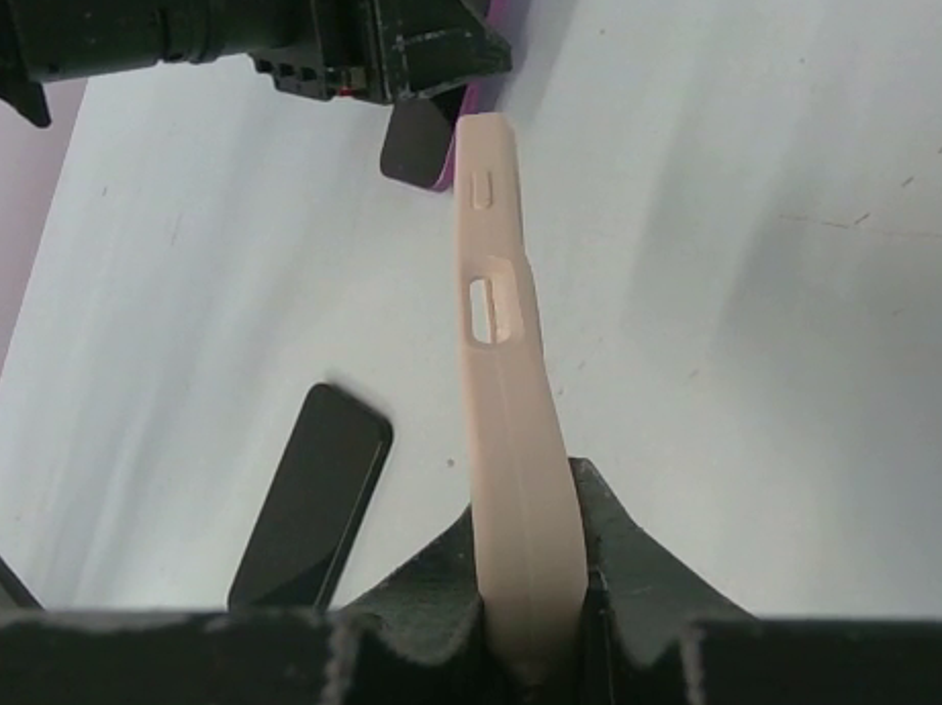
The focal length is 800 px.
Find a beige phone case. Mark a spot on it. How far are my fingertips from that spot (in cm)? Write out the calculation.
Where the fingertips would meet: at (546, 472), depth: about 14.9 cm
Beige phone case: at (532, 571), depth: about 8.8 cm
Ahead = object depth - fingertip depth = 8.8 - 14.9 = -6.1 cm
Right of the fingertips: about -0.1 cm
Down from the fingertips: about 0.4 cm
Total distance = sqrt(ahead^2 + right^2 + down^2) = sqrt((-6.1)^2 + (-0.1)^2 + 0.4^2) = 6.1 cm
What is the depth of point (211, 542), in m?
0.500
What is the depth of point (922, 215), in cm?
27.8
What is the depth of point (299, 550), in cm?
43.8
